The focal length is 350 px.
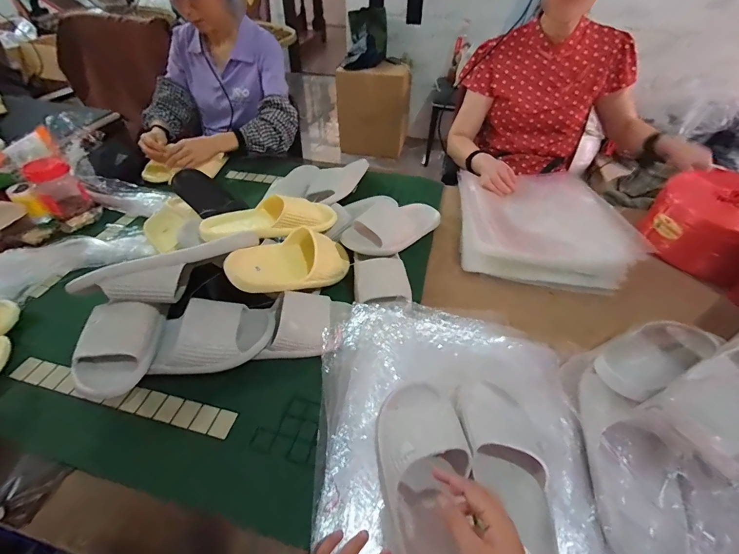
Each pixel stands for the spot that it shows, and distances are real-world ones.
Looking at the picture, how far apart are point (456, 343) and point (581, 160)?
6.361 feet

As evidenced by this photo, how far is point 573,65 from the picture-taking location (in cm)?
93.1

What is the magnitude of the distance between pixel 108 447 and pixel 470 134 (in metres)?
1.167

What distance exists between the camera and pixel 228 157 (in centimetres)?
105.1

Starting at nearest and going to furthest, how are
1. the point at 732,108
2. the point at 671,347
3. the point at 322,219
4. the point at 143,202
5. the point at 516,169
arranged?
the point at 671,347, the point at 322,219, the point at 143,202, the point at 516,169, the point at 732,108

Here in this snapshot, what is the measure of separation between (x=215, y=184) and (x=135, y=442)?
540 mm

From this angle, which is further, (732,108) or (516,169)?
(732,108)

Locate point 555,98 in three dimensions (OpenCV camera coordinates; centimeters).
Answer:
(51.0, -49.0, 96.2)

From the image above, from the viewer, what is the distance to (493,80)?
39.55 inches

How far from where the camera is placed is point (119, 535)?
17.13 inches

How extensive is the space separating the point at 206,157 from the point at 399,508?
94.2cm

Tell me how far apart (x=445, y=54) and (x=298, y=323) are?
6.946ft

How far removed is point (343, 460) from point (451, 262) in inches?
17.45

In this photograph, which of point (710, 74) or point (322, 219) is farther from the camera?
point (710, 74)

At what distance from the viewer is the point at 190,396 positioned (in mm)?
533

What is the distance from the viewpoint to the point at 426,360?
563mm

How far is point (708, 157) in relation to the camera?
0.858 metres

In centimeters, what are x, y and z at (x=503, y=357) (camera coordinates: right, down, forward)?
(21.5, 12.9, 56.5)

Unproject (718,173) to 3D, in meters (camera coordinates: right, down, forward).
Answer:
(0.747, -0.221, 0.752)

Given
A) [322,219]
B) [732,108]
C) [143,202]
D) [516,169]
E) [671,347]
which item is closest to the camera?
[671,347]

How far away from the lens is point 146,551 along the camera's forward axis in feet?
1.458

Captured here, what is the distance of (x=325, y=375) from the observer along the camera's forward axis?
1.773ft

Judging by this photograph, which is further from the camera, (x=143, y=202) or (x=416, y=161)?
(x=416, y=161)
